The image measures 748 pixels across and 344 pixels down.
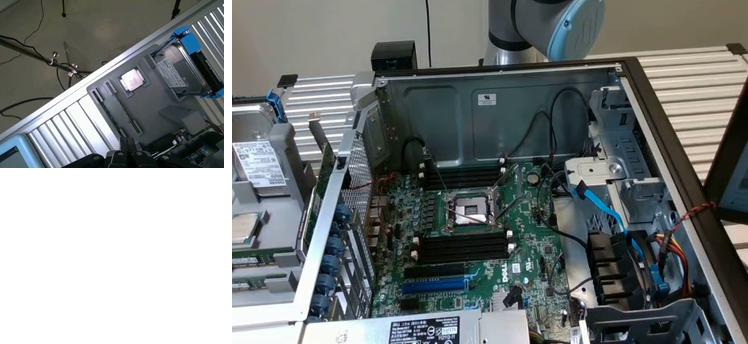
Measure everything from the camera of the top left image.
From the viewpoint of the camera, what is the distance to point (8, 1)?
125.1cm

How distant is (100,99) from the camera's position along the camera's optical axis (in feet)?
1.096

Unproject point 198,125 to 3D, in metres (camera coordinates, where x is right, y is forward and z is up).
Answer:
(0.129, 0.217, -0.061)

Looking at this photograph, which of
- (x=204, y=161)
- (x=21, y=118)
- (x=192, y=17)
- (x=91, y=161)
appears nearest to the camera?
(x=91, y=161)

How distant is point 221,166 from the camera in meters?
0.264

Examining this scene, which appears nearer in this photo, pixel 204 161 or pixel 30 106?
pixel 204 161

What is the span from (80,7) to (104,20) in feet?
0.772

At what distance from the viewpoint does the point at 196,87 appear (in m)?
0.232

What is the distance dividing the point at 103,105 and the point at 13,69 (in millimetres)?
1218

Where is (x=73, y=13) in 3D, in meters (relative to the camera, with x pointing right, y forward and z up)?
(-0.322, 1.262, 0.594)

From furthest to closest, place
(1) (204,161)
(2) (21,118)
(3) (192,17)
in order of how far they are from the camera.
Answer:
(2) (21,118)
(3) (192,17)
(1) (204,161)

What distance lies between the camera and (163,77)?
339 mm

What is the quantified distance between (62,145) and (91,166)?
302 mm

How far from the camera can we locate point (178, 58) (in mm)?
233

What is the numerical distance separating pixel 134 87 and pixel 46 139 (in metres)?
0.249

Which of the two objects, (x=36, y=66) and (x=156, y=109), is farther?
(x=36, y=66)

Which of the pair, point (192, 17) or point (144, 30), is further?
point (144, 30)

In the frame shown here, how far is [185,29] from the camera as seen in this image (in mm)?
204

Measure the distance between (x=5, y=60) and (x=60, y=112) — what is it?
3.949 feet

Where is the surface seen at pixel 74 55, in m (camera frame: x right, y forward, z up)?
(-0.312, 1.236, 0.234)

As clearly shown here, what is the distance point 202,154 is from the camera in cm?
31.7

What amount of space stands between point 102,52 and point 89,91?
948 millimetres

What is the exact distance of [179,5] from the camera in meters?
1.258
